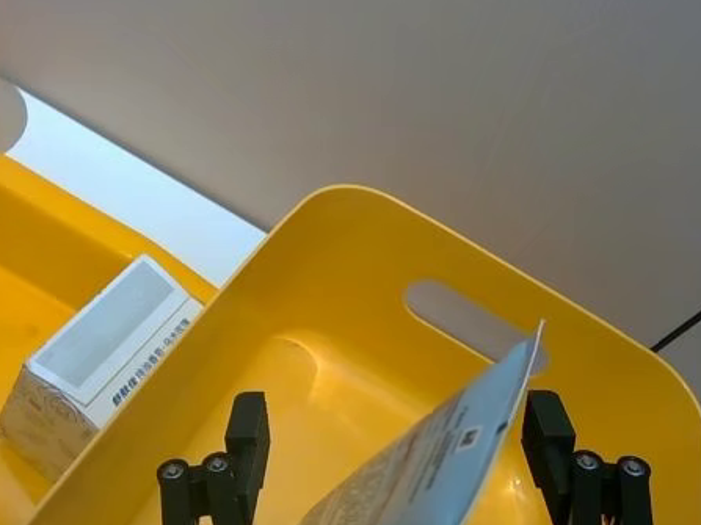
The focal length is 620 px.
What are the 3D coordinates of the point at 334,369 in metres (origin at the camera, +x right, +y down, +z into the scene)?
(-0.009, 0.062, 0.355)

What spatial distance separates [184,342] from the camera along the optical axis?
0.208m

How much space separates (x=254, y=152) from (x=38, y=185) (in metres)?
0.127

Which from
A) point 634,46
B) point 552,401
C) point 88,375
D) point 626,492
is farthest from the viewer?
point 634,46

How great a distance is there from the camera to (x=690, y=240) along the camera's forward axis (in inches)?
11.28

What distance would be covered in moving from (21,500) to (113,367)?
108mm

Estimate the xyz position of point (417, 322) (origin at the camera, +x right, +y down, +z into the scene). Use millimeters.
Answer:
(35, 31, 320)

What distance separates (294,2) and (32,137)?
0.203 m

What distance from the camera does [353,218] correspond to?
288 millimetres

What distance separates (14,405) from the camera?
0.224 metres

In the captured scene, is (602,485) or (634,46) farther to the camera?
(634,46)

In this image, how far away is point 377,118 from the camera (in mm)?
320

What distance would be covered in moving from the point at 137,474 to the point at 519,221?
218 millimetres

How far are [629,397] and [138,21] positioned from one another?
32.3cm

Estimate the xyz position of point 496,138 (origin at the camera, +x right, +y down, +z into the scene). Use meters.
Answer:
(0.070, -0.059, 0.298)

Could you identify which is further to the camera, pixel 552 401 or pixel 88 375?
pixel 88 375

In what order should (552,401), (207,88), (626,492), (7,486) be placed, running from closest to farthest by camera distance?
(626,492) → (552,401) → (7,486) → (207,88)

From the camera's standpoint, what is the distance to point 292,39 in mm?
311

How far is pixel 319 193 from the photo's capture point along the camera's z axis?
0.269 m

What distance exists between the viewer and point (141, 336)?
0.719 ft

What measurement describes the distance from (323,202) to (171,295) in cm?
8.0

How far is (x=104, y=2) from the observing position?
0.347m

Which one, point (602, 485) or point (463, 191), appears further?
point (463, 191)
